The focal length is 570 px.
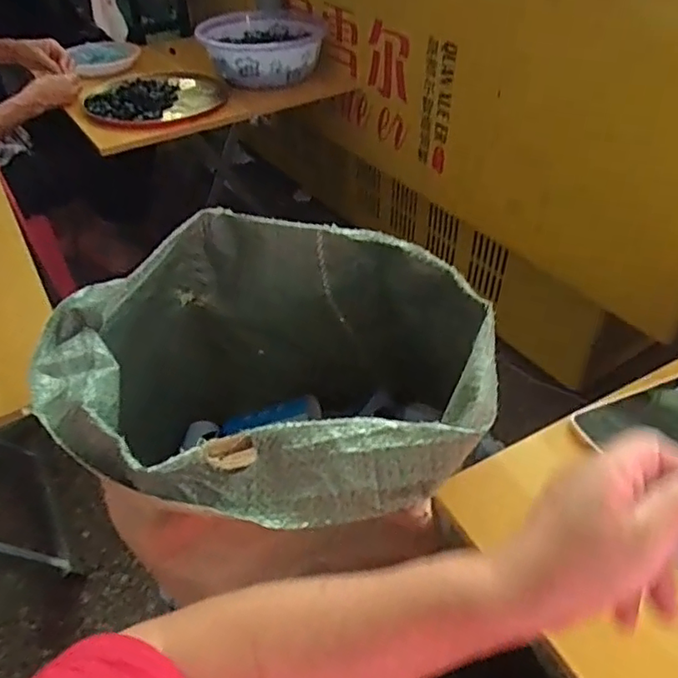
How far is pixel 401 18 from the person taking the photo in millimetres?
1156

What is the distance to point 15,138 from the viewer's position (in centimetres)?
129.4

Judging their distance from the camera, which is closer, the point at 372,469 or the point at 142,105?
the point at 372,469

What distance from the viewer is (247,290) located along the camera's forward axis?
23.96 inches

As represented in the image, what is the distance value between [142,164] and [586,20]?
1.056 meters

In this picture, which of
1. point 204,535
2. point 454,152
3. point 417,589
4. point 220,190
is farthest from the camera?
point 220,190

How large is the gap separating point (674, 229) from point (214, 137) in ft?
3.591

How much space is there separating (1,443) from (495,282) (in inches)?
43.27

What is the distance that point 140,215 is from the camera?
1.472 meters

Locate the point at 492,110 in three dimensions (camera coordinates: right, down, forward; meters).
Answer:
(0.284, -0.423, 1.052)

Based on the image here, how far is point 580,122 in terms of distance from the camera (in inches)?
38.37

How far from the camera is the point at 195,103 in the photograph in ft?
4.299

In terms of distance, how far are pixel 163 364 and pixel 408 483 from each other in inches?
16.51

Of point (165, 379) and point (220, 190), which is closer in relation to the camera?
point (165, 379)

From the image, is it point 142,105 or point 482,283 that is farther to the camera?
point 482,283

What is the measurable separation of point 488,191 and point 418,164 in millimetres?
184

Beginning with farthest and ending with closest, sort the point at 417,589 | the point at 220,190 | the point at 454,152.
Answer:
1. the point at 220,190
2. the point at 454,152
3. the point at 417,589

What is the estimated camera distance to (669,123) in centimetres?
87.4

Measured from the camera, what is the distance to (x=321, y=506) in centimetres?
35.2

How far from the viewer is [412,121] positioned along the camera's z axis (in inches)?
49.51

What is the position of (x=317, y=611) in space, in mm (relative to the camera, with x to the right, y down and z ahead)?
(-10, 130, 271)

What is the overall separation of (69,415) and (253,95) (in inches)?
41.07

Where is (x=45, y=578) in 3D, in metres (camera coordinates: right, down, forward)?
(-0.511, 0.416, 0.988)
